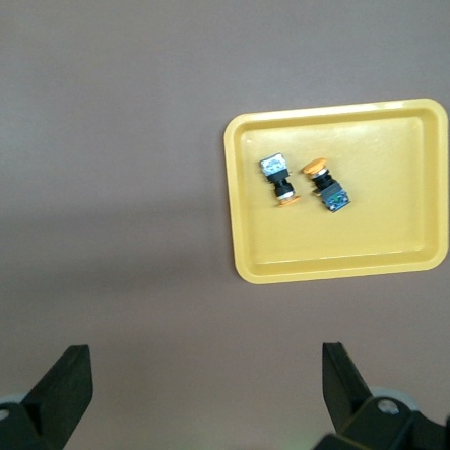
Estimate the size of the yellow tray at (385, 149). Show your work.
Actual size ≈ 33.5 cm
Edge pixels: (230, 201), (447, 182)
Apparent size = sqrt((447 - 230)^2 + (201 - 182)^2) = 218 px
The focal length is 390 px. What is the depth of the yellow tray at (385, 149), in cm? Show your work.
Depth = focal length * actual size / apparent size = 390 * 33.5 / 218 = 59.9 cm
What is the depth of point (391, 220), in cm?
63.1
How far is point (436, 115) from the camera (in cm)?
58.6
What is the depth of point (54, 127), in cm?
61.1
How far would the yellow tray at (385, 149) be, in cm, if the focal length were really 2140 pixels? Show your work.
Depth = focal length * actual size / apparent size = 2140 * 33.5 / 218 = 328.9 cm
